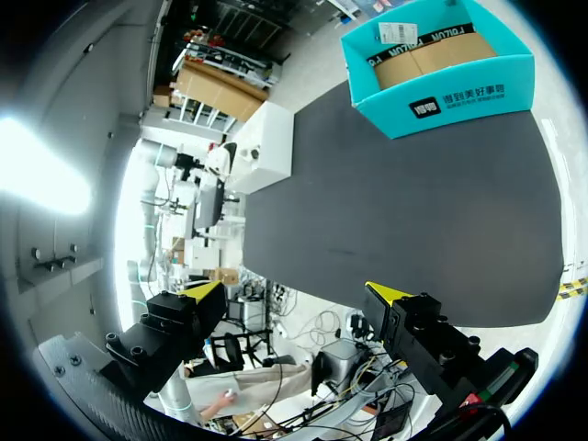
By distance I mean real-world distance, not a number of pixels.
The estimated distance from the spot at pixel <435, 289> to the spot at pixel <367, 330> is 0.895m.
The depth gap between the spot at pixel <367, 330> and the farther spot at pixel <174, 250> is 2.701m.
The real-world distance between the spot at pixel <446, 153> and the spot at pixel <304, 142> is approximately 0.498m.
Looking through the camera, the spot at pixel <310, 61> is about 2.183m away.
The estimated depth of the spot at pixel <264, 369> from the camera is 1.055m.
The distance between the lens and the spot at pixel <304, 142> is 0.684m.
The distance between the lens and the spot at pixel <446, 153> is 0.294m.
